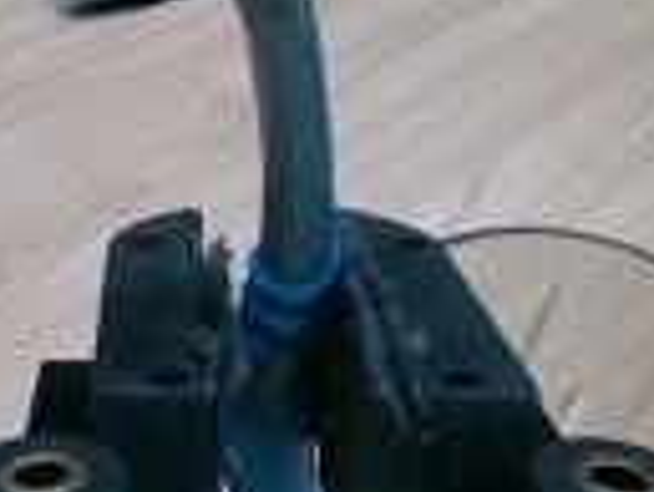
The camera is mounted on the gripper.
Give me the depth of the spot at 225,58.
Depth: 37.8 cm.

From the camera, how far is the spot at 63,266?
I'd say 30.7 cm.

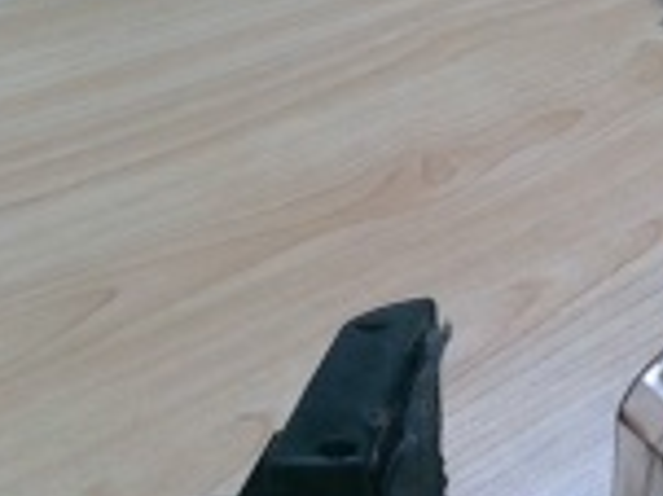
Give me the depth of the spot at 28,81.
Depth: 36.2 cm.

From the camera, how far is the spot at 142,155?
I'd say 33.1 cm.

